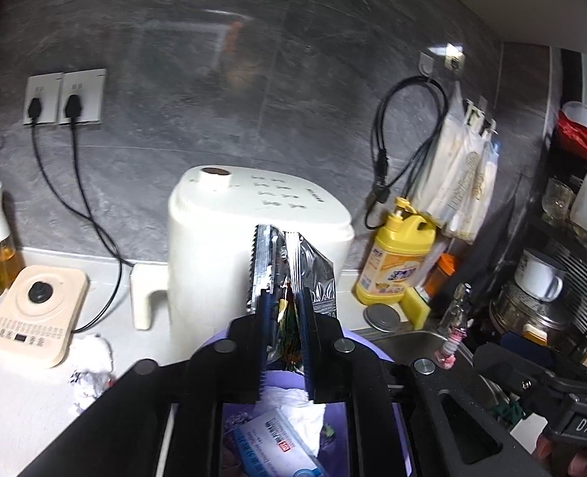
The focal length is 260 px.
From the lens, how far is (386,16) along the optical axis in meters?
0.335

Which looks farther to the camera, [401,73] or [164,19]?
[401,73]

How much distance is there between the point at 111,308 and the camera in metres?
0.370

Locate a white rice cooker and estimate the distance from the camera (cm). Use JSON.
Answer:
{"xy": [241, 239], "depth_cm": 21.6}

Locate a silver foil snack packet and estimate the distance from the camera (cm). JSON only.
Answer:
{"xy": [313, 275], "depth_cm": 13.8}

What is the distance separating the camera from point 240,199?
255mm

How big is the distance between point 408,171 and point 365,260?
0.735 ft

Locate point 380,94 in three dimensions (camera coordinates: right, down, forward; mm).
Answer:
(163, -263, 413)

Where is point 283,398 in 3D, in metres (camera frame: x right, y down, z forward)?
(-0.008, 0.168, 0.238)

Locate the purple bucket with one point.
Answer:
(402, 447)

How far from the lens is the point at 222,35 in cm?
29.7

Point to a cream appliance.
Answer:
(38, 315)

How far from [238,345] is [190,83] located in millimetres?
385

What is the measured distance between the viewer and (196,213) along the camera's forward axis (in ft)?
0.694

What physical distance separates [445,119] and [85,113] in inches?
25.51

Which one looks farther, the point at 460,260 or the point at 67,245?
the point at 460,260

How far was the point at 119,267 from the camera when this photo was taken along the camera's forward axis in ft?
1.355

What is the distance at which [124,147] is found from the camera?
33.4 cm

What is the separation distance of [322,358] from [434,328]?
1.907ft

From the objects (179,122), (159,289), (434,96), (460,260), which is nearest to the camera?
(159,289)

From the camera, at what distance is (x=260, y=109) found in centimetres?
37.6
